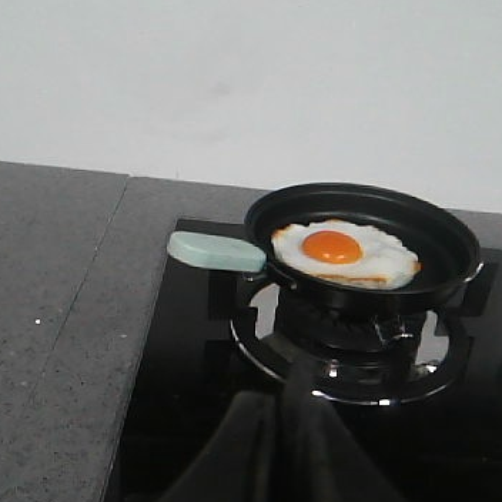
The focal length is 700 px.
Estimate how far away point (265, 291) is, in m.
0.540
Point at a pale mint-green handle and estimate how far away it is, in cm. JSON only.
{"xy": [211, 251], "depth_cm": 38.4}
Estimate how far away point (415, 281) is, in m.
0.483
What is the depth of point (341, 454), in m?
0.092
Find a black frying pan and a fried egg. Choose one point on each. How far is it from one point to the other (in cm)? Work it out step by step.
Black frying pan: pixel (447, 247), depth ≈ 51.2 cm
Fried egg: pixel (341, 251), depth ≈ 48.3 cm
Difference in the image plane ≈ 7.9 cm
Depth difference = 51.2 - 48.3 = 2.9 cm
Total distance = √(difference in the image plane² + depth difference²) = √(7.9² + 2.9²) = 8.4 cm
